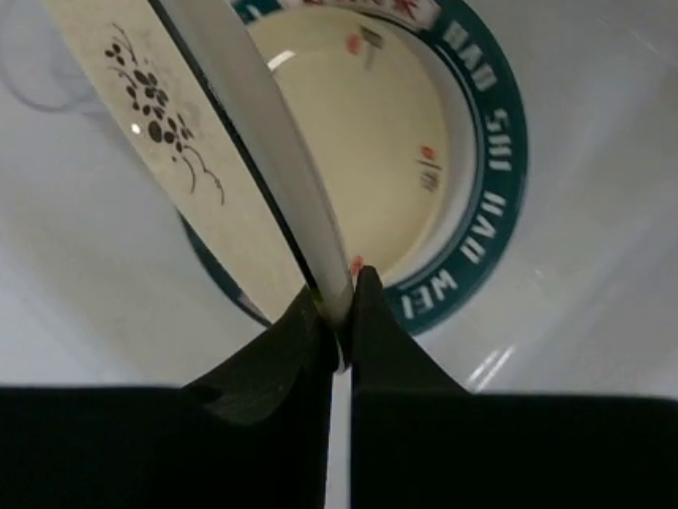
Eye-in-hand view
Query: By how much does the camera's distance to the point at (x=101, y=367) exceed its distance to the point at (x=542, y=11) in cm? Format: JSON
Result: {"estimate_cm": 11.9}
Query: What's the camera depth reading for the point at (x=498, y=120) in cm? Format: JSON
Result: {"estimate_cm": 28.4}
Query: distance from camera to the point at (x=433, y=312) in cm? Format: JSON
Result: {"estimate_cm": 30.9}
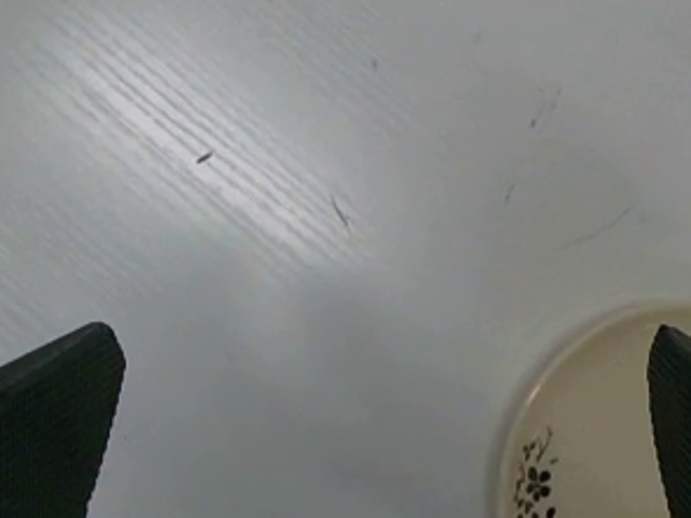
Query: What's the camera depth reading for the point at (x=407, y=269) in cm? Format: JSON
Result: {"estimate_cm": 35.6}
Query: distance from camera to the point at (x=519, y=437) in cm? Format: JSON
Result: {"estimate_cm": 34.7}
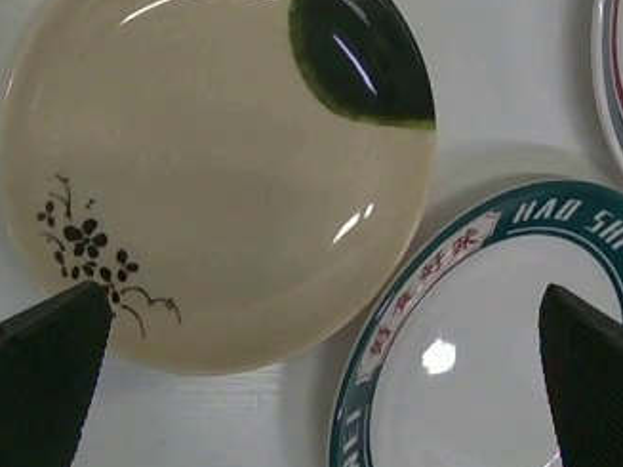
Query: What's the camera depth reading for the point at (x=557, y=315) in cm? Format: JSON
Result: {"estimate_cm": 13.2}
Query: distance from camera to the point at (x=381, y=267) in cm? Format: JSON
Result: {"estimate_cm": 28.3}
